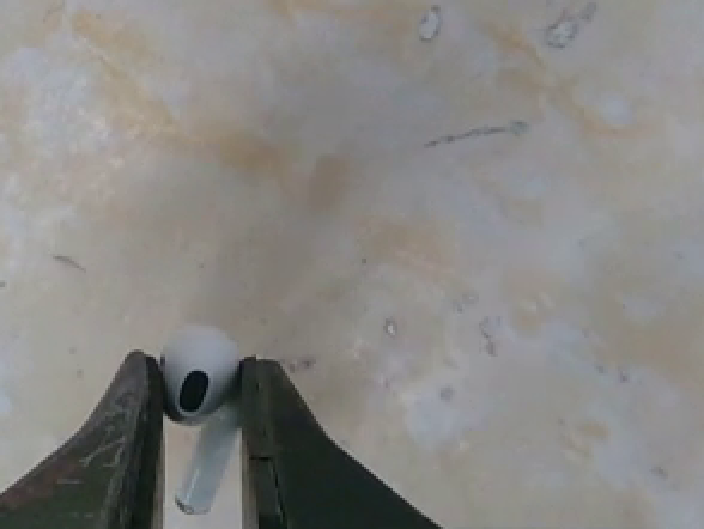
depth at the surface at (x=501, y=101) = 17.7 centimeters
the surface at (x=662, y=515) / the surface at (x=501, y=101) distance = 9.0 centimeters
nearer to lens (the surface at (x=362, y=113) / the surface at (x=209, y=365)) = the surface at (x=209, y=365)
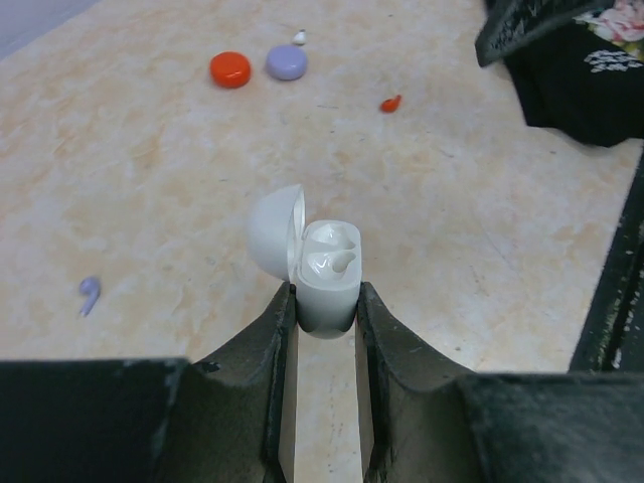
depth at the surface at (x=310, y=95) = 46.6 centimeters
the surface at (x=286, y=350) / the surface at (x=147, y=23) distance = 58.0 centimeters
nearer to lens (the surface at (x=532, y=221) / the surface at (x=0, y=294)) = the surface at (x=0, y=294)
